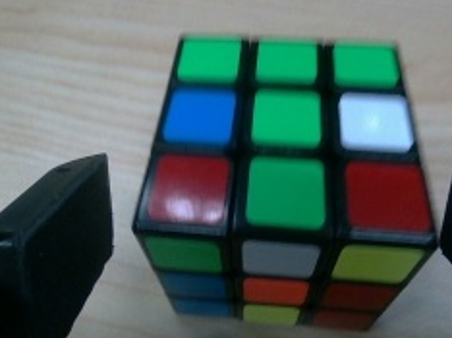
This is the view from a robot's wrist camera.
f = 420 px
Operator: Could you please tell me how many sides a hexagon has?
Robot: A hexagon has six sides.
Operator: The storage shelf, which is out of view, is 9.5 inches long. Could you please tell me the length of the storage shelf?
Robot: 9.5 inches
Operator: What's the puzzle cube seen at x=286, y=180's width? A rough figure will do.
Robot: 5 cm
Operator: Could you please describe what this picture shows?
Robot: A scrambled puzzle cube with coloured squares sits on a pale wood-grain surface, with dark gripper fingers at the left and right edges.
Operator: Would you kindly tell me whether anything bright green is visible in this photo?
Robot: Yes, there is bright green in view.
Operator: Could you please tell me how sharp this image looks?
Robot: Somewhat soft and blurry
